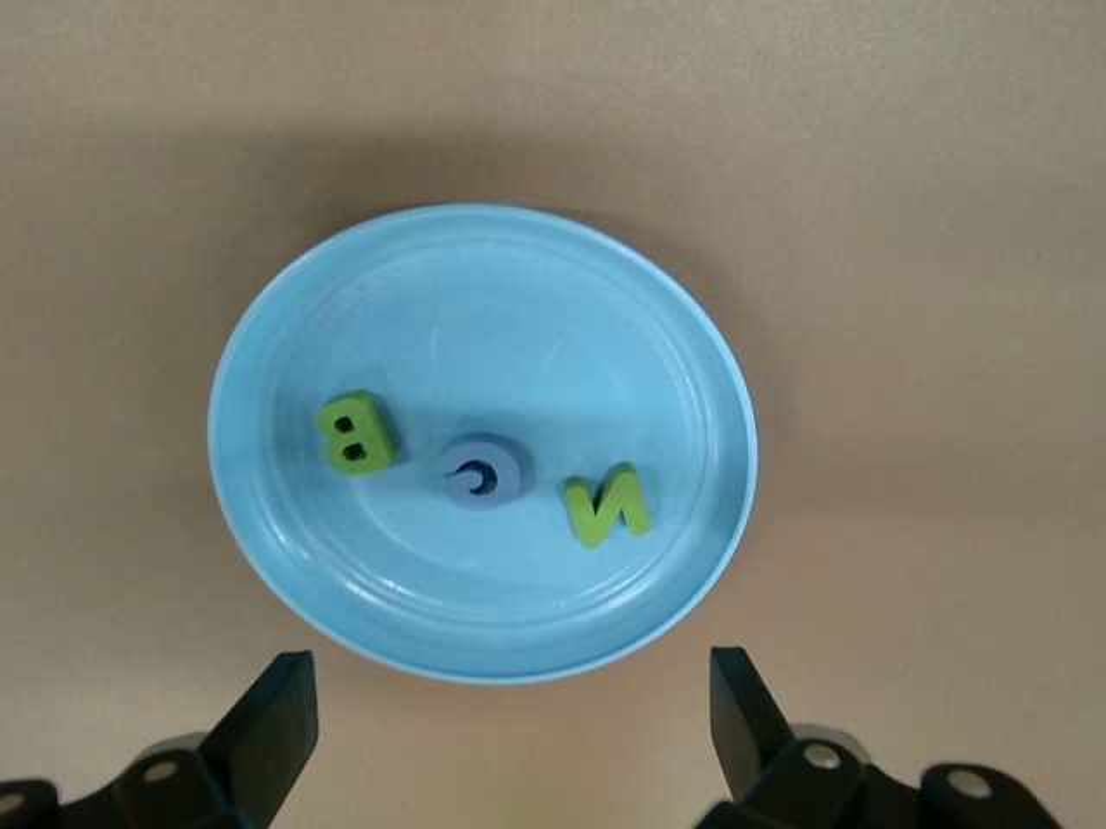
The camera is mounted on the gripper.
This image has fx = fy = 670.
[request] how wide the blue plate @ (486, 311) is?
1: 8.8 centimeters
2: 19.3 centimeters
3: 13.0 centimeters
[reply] 2
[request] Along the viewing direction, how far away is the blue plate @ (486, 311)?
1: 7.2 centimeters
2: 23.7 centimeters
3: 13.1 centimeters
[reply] 2
